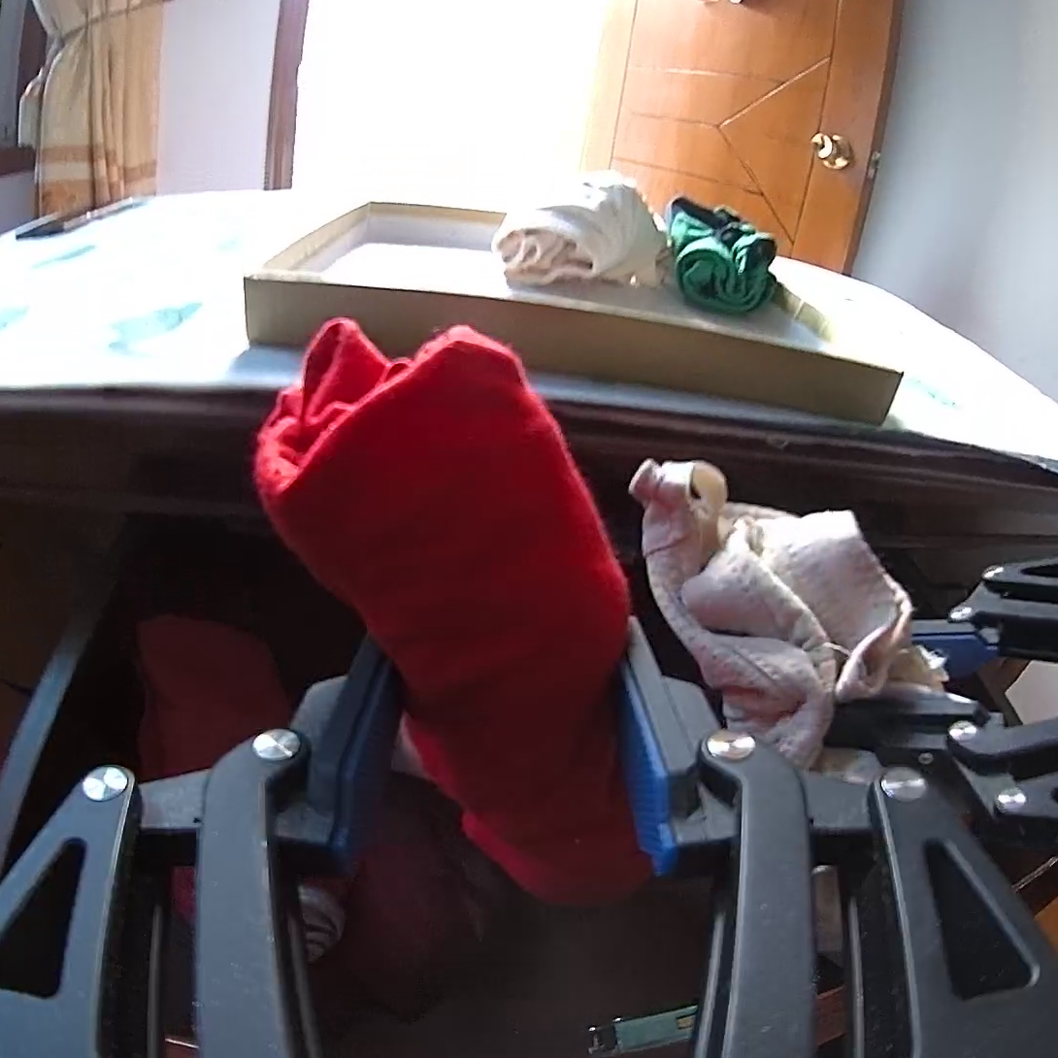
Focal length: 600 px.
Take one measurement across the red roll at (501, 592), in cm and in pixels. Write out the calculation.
Real size ≈ 4.5 cm
Edges: (392, 659), (606, 529)
Apparent size = √((606 − 392)² + (659 − 529)²) = 250 px
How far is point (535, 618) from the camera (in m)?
0.10
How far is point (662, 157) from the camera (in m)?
1.18
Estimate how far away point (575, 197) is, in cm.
33.0
